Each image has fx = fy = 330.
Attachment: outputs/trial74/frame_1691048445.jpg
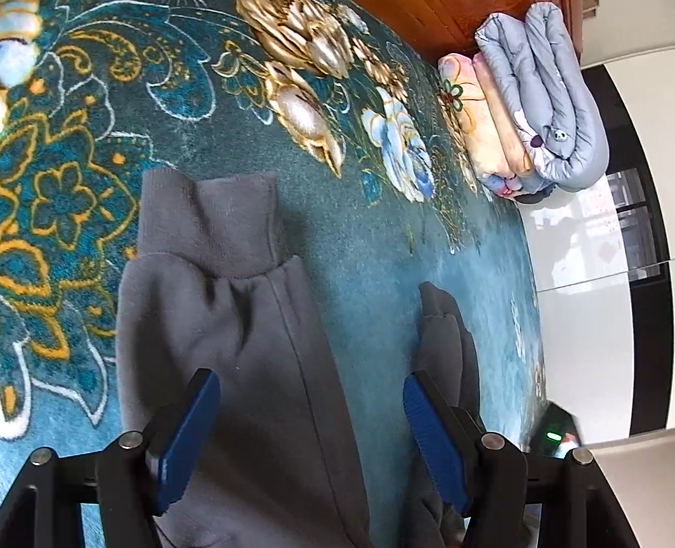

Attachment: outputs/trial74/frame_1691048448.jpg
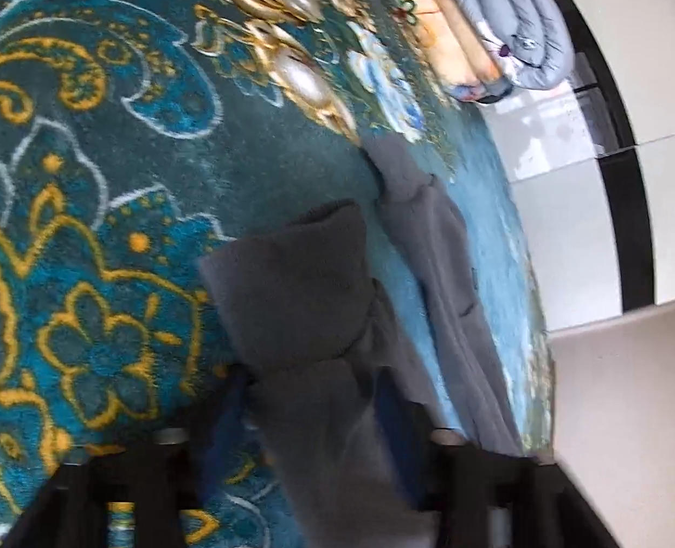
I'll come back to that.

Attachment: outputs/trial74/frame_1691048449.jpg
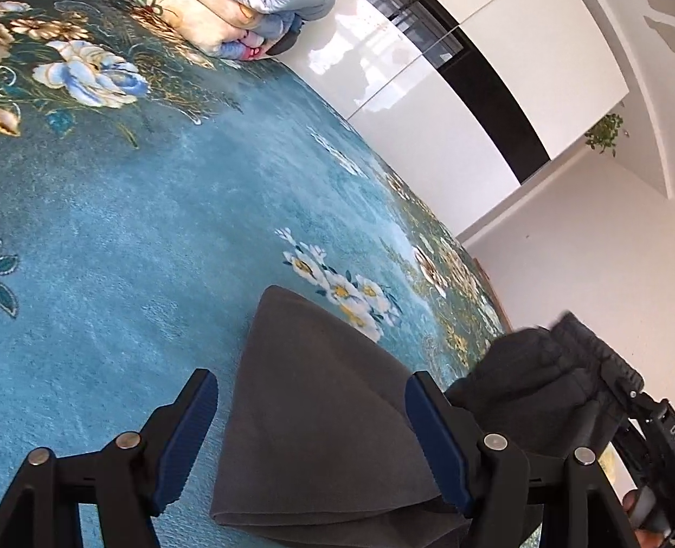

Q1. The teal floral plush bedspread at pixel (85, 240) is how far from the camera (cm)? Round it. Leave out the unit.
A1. 18

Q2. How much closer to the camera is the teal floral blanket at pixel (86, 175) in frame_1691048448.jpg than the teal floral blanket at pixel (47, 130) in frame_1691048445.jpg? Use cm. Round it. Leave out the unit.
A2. 2

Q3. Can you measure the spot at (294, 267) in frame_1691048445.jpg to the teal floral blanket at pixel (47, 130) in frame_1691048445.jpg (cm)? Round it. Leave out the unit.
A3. 16

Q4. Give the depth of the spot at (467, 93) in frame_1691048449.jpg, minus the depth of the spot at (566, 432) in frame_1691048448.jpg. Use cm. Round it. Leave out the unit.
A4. -57

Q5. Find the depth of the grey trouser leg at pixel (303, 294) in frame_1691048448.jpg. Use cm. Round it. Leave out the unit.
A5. 13

